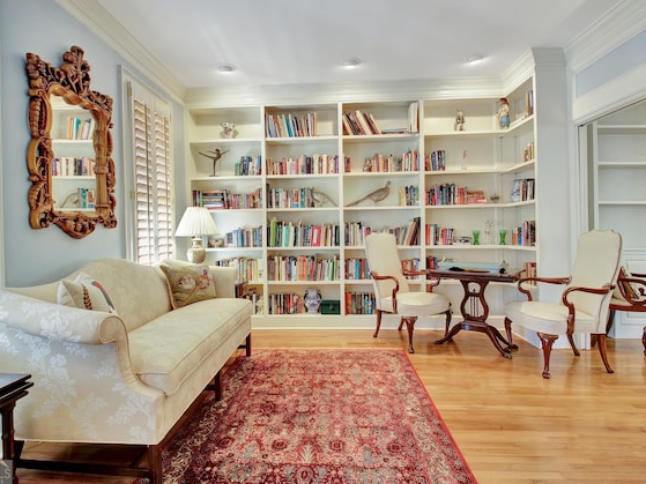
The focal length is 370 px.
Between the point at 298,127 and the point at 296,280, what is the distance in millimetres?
1759

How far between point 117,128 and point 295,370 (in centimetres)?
239

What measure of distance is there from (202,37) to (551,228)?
357cm

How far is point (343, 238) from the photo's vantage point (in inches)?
167

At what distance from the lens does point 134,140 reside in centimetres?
308

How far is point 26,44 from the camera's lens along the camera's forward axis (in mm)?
1975

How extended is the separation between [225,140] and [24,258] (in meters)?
2.70

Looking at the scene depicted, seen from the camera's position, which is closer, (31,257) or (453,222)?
(31,257)

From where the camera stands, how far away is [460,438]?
6.56 feet

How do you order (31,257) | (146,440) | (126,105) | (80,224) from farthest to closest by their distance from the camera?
(126,105)
(80,224)
(31,257)
(146,440)

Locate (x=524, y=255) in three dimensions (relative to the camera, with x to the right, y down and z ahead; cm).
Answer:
(225, 16, 424)

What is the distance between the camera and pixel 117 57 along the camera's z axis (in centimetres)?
289

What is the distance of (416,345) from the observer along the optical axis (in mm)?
3618

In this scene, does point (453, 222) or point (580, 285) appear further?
point (453, 222)

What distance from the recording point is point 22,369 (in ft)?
5.14

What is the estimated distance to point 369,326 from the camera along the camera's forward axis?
13.9 feet

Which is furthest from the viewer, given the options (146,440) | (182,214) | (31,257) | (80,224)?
(182,214)

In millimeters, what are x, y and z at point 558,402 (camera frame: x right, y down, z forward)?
(1506, 1029, 2423)

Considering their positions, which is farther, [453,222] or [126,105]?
[453,222]

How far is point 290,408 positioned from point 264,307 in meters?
2.03

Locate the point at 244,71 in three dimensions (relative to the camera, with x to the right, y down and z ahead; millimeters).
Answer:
(-802, -1736, 3721)

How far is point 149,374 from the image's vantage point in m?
1.61

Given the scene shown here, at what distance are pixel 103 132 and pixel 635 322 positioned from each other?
5131 mm
